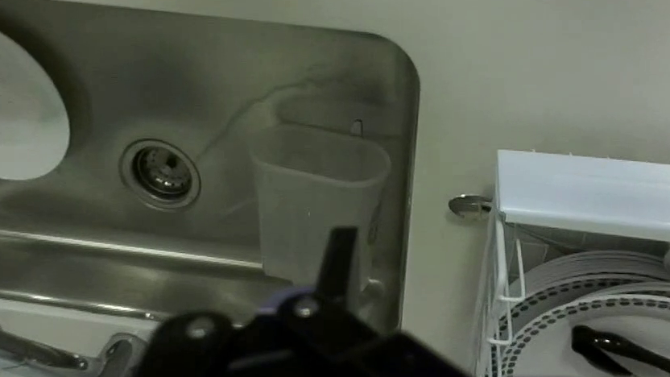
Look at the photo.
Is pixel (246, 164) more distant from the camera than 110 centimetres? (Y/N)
N
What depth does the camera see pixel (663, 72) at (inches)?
Around 19.0 inches.
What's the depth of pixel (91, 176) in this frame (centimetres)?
88.1 centimetres, roughly.
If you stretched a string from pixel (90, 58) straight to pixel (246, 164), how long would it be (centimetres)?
Roughly 22.8 centimetres.
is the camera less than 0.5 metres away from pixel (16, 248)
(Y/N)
N
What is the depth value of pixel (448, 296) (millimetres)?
The camera is 656 millimetres from pixel (448, 296).
